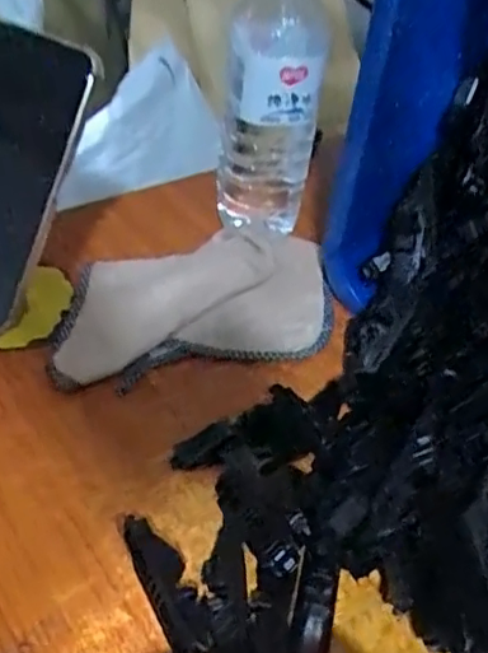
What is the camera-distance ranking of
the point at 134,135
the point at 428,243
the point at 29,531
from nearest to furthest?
the point at 29,531 → the point at 428,243 → the point at 134,135

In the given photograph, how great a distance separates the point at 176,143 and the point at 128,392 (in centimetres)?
48.8

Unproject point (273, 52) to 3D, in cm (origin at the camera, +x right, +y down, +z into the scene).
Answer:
(2.1, -18.9, 49.6)

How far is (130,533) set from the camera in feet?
1.180

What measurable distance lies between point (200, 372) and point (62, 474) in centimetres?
10.9

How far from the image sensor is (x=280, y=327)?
488mm

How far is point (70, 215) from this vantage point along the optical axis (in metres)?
0.557

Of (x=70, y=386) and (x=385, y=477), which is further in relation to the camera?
(x=70, y=386)

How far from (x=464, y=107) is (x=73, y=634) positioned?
41.0cm

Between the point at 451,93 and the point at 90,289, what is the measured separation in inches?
11.10

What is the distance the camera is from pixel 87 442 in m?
0.407

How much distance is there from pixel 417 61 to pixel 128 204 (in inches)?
10.13

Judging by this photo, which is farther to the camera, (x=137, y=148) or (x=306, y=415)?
(x=137, y=148)

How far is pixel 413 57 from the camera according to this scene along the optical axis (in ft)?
1.393

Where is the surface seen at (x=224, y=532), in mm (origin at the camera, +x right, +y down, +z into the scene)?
(-10, 107, 368)

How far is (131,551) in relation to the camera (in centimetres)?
35.6

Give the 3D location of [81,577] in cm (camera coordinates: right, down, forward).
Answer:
(-7.9, 12.2, 34.7)

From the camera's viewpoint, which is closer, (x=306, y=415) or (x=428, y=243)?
(x=306, y=415)

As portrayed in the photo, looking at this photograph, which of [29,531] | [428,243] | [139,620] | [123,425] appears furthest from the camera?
[428,243]

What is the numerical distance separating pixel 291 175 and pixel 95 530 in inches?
12.16

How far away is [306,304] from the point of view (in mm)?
503

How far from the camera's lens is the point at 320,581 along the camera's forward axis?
33.1cm

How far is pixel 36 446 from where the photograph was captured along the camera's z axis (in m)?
0.406
